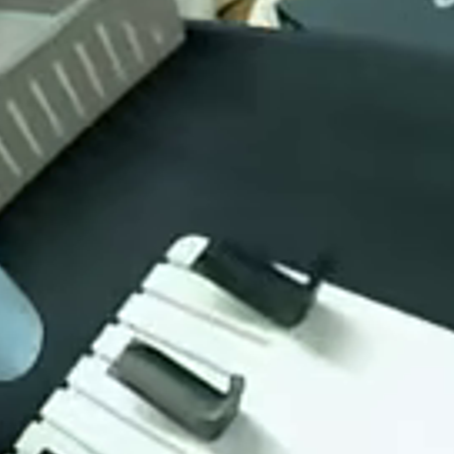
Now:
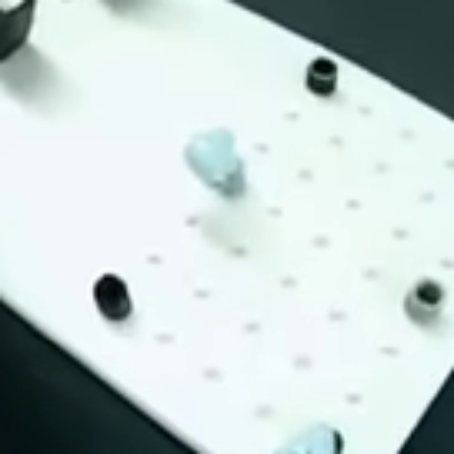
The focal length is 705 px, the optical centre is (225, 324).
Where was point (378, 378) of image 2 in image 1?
out of view
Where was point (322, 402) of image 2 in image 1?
out of view
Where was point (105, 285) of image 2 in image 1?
out of view
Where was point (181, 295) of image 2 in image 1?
out of view
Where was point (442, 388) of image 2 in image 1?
out of view
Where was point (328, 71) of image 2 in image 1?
out of view
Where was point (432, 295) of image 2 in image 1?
out of view
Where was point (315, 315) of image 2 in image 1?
out of view
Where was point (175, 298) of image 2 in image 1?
out of view
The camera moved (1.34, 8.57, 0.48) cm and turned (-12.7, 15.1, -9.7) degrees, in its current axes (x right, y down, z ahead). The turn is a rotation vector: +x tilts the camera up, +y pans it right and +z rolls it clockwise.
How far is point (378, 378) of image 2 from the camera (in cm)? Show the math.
Match in image 1: out of view, so can't triangulate
Estimated depth ≈ 21.8 cm
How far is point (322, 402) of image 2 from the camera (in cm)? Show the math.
Match in image 1: out of view, so can't triangulate
Estimated depth ≈ 21.5 cm
